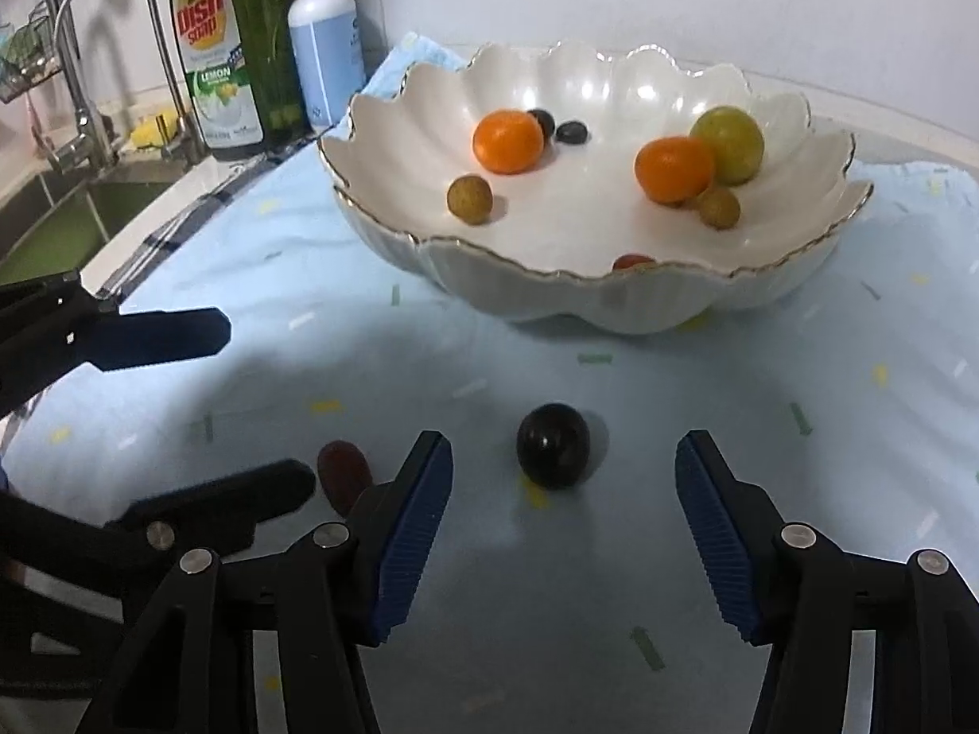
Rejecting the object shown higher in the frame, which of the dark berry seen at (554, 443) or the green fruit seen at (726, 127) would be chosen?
The dark berry
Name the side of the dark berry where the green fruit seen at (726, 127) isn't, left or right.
Left
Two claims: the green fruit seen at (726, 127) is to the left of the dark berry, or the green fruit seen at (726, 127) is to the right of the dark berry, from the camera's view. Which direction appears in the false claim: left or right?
Left
